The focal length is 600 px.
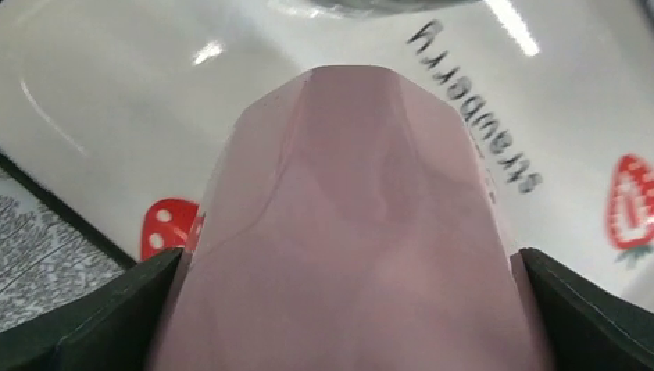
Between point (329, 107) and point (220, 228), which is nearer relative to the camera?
point (220, 228)

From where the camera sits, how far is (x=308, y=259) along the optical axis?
0.092 meters

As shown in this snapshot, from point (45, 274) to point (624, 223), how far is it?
0.302 meters

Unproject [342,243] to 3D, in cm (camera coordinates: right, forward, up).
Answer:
(0.3, 9.5, -0.9)

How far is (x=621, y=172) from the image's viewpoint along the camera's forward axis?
328mm

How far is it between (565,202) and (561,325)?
0.232 meters

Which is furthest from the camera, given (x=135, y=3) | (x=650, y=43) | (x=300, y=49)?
(x=650, y=43)

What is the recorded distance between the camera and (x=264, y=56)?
0.838ft

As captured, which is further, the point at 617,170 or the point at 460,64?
the point at 617,170

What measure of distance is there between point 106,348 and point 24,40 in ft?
0.548

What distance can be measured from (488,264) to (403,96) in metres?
0.061

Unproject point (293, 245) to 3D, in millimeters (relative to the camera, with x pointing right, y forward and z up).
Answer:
(-5, 95, -9)

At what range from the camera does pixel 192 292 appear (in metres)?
0.094

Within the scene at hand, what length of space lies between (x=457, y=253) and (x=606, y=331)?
26mm

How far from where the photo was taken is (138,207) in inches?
10.01

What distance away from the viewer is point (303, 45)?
26.0 centimetres

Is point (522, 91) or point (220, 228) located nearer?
point (220, 228)

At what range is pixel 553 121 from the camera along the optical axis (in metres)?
0.307

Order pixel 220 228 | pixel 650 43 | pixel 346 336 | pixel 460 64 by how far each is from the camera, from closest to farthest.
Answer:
pixel 346 336, pixel 220 228, pixel 460 64, pixel 650 43

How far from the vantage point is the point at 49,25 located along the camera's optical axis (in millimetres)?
227

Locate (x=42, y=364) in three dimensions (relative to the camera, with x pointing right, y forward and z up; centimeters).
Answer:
(-3.7, 8.0, -2.3)

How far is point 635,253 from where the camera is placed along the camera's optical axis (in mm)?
346

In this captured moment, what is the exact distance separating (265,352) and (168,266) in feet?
0.182
